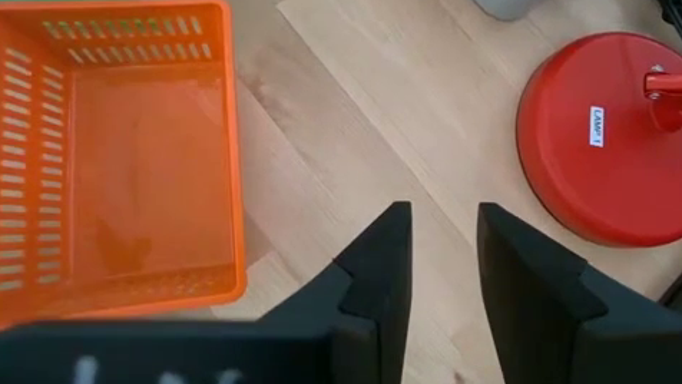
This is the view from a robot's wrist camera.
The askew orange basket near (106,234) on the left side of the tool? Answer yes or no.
yes
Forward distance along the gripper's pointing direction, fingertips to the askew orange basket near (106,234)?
5.1 inches forward.
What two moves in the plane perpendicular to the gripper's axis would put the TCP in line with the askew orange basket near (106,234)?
7.0 inches left, 3.3 inches down.
